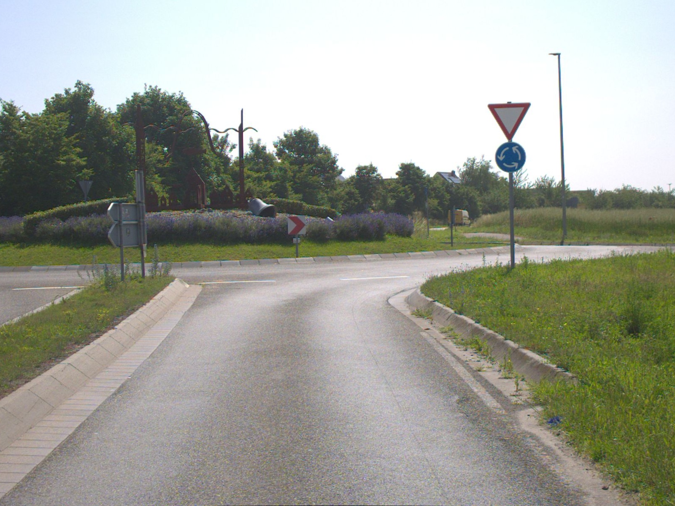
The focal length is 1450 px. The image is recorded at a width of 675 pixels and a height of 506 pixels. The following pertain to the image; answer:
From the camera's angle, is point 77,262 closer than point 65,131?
Yes

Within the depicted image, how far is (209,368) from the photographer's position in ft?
43.4

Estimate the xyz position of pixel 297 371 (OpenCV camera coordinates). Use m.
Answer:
(-0.35, 1.02, 12.55)

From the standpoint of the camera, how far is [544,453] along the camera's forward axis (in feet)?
26.2

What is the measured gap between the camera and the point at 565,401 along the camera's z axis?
1001 centimetres

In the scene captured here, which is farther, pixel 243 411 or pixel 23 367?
pixel 23 367

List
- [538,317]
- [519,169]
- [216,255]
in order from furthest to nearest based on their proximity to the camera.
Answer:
[216,255] → [519,169] → [538,317]

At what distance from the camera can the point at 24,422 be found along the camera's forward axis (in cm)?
927

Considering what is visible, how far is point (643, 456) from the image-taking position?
768 cm

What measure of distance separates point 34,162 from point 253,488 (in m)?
69.4

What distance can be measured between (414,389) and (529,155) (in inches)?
684

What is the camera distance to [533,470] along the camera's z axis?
7501mm

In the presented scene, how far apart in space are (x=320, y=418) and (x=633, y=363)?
2.61 metres

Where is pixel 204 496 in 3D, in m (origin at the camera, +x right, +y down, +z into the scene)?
(-0.62, 1.13, 6.75)

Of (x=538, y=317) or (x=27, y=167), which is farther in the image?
(x=27, y=167)

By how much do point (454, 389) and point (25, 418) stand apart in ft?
11.4

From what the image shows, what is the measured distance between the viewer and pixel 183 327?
18510 millimetres

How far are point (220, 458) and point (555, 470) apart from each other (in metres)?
1.81

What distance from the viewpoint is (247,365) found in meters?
13.1

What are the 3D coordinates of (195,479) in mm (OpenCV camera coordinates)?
(-698, 1110, 7129)

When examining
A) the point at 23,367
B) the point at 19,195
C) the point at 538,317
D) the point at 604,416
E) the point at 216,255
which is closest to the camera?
the point at 604,416

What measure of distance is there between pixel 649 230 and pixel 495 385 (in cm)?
5923

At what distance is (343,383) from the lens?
38.1ft
